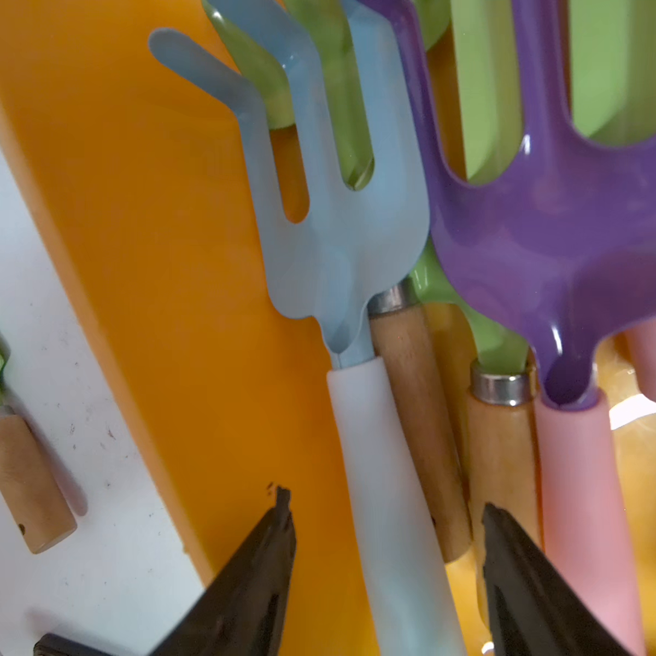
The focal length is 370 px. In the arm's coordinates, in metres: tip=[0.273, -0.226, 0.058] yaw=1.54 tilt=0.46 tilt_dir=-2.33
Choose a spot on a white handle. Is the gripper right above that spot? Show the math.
White handle: at (386, 455)
Going straight down, the gripper lands at: (383, 529)
Error right in the picture ~ -0.001 m
Error up in the picture ~ 0.017 m
Picture right, in the arm's axes = (cos(yaw), sin(yaw)) = (cos(1.54), sin(1.54)) = (0.031, 1.000)
Picture up, in the arm's axes = (-sin(yaw), cos(yaw)) = (-1.000, 0.031)
Move = error right * picture right + error up * picture up = -0.001 * (0.031, 1.000) + 0.017 * (-1.000, 0.031) = (-0.017, 0.000) m
Target = tip + move = (0.273, -0.226) + (-0.017, 0.000) = (0.256, -0.226) m
Length of the move = sqrt((-0.017)**2 + 0.000**2) = 0.017 m
Lined up (within 0.02 m)? 0.017 < 0.02, so yes
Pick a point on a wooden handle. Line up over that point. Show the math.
Wooden handle: at (26, 481)
Going straight down, the gripper lands at: (383, 529)
Error right in the picture ~ -0.236 m
Error up in the picture ~ -0.057 m (as if seen from straight overhead; perspective puts the point's pixel above the landing spot)
Picture right, in the arm's axes = (cos(yaw), sin(yaw)) = (cos(1.54), sin(1.54)) = (0.031, 1.000)
Picture up, in the arm's axes = (-sin(yaw), cos(yaw)) = (-1.000, 0.031)
Move = error right * picture right + error up * picture up = -0.236 * (0.031, 1.000) + (-0.057) * (-1.000, 0.031) = (0.050, -0.238) m
Target = tip + move = (0.273, -0.226) + (0.050, -0.238) = (0.323, -0.464) m
Length of the move = sqrt(0.050**2 + (-0.238)**2) = 0.243 m
Lined up already (within 0.02 m)? 0.243 >= 0.02, so no
